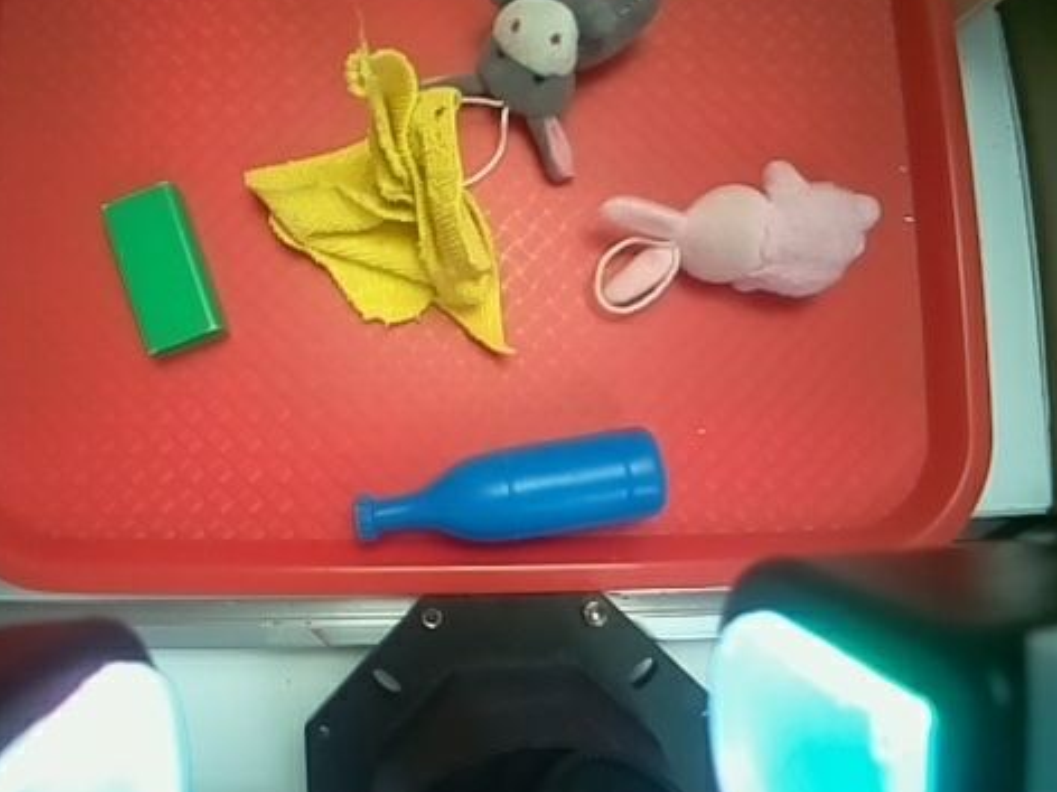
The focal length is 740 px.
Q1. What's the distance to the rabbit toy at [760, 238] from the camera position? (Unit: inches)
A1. It's roughly 9.7 in from the lens.

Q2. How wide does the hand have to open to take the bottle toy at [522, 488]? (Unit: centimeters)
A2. Looks like 3.1 cm.

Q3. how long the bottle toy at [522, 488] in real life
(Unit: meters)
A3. About 0.108 m, I think.

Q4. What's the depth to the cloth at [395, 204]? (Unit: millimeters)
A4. Approximately 260 mm.

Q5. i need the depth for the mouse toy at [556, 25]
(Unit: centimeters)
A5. Roughly 25.2 cm from the viewpoint.

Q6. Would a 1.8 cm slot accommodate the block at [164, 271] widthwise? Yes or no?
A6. No

